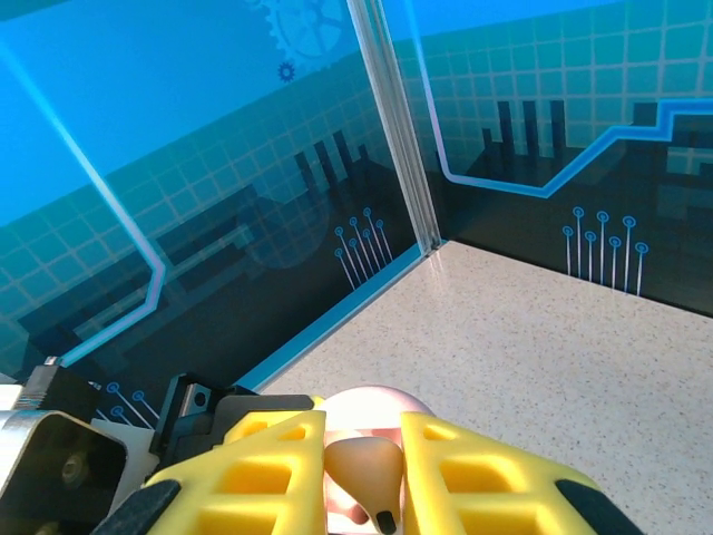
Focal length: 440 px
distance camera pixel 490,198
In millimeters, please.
790mm

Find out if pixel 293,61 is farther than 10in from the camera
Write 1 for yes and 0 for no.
1

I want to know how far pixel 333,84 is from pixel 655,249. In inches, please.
22.1in

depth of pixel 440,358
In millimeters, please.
682mm

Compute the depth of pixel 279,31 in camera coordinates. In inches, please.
26.3in

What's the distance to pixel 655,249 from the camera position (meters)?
0.599m

